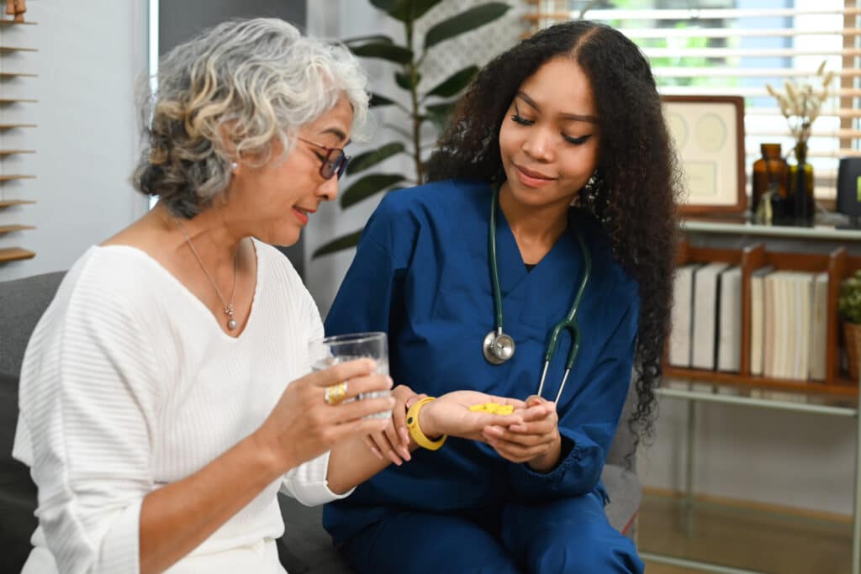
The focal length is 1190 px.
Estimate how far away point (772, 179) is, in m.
2.909
